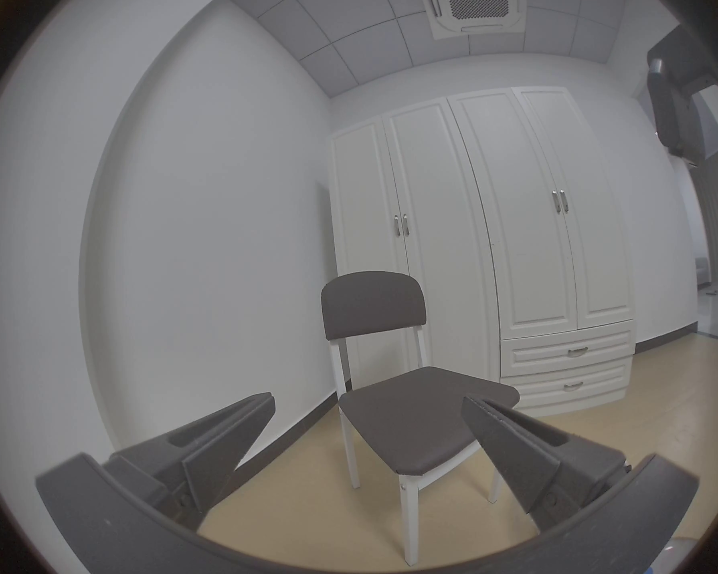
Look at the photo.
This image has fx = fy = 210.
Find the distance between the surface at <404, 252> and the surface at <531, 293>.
~63.3 cm
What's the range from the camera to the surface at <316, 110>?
~157.7 cm
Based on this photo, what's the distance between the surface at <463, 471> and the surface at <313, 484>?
~59.2 cm
